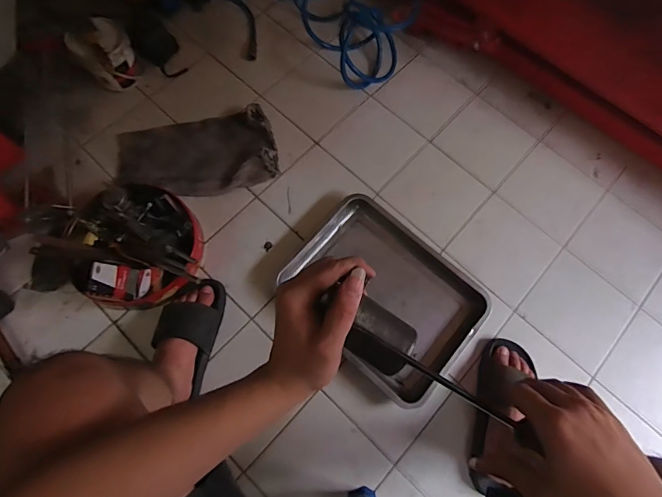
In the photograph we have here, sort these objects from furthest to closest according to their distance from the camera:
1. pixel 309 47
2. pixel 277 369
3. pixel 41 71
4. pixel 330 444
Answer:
pixel 309 47
pixel 41 71
pixel 330 444
pixel 277 369

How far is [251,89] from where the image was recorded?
3.408 feet

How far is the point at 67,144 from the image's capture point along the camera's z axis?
0.989 metres

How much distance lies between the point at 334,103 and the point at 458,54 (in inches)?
13.11

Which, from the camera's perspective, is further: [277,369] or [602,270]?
[602,270]

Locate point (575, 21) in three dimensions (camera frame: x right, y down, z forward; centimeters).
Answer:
(59.2, -54.9, 95.5)

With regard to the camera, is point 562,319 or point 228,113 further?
point 228,113

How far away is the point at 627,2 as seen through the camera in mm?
873

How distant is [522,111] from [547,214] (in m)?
0.270

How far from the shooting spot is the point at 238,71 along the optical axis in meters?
1.051

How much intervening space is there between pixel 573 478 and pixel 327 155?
2.666ft

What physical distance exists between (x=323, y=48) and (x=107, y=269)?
28.36 inches

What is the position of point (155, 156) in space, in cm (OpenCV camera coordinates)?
(-40.9, -21.7, 98.9)

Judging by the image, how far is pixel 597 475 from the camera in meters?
0.297

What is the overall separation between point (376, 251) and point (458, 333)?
241mm

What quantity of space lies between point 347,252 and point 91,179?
0.610 m

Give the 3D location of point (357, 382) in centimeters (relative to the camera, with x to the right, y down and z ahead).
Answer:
(5.6, 27.1, 87.7)

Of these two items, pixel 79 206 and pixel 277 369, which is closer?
pixel 277 369

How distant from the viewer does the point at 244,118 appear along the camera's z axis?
989 mm

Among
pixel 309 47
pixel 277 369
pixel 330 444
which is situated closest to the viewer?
pixel 277 369

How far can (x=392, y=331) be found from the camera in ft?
1.236

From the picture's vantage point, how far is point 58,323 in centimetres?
89.6

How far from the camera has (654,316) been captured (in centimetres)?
88.8
